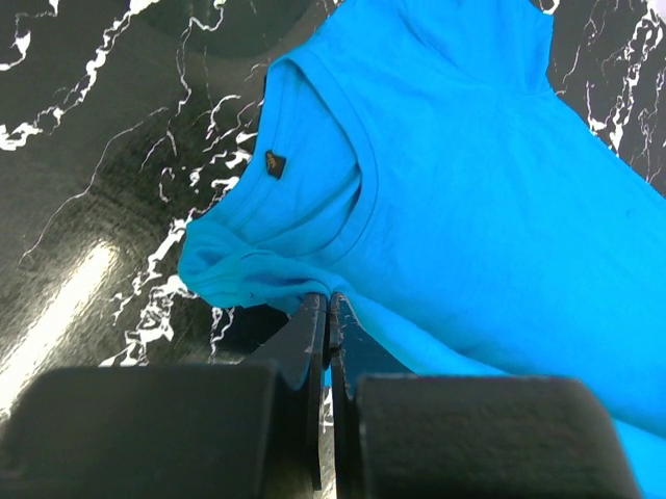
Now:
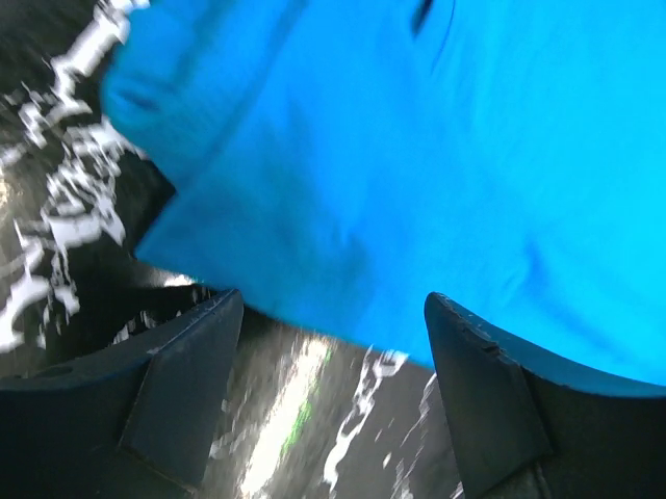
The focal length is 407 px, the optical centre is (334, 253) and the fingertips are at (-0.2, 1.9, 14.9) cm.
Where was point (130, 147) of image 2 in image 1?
[179, 292]
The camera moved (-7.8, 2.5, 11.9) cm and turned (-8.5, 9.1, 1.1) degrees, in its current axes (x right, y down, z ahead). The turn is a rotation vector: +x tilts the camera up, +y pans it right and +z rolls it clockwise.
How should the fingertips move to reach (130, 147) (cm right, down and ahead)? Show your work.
Match in image 1: (179, 292)
Lens distortion: small
Without the rotation = (179, 292) rotated by (8.5, -9.1, -1.1) degrees = (101, 236)
Shift in y = 236 − 147 = 89 px
Pixels from centre = 236 − 253 = -17 px
Depth = (focal length × move down − pixels from centre × move ahead) / shift = (407 × 2.5 − (-17) × 11.9) / 89 = (1017.5 − (-202.3)) / 89 = 1219.8 / 89 = 13.7 cm
Right of the camera = (x − centre x) × depth / focal length = (130 − 334) × 13.7 / 407 = -6.9 cm
Down from the camera = (y − centre y) × depth / focal length = (147 − 253) × 13.7 / 407 = -3.6 cm
From the fingertips = (right, down, depth) − fingertips = (-6.9, -3.6, 13.7) − (-0.2, 1.9, 14.9) = (-6.7, -5.5, -1.2) cm
Between the fingers? no
